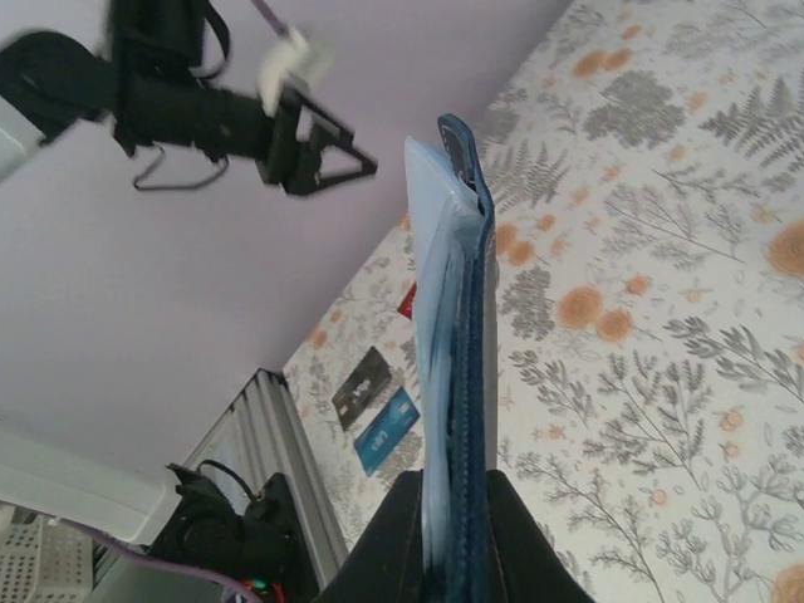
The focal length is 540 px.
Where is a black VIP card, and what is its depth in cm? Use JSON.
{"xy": [369, 377], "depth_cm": 62.3}
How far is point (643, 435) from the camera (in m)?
0.38
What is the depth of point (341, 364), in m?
0.68
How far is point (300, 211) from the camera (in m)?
0.73
